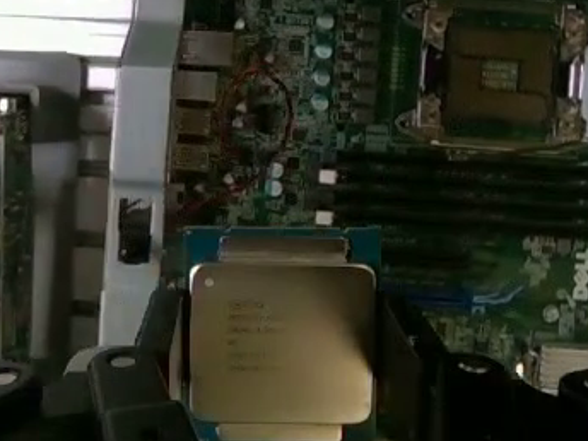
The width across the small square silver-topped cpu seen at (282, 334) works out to 3.7 centimeters.
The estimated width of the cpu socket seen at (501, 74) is 8.1 centimeters.
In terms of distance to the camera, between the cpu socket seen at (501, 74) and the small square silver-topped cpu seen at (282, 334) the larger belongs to the cpu socket.
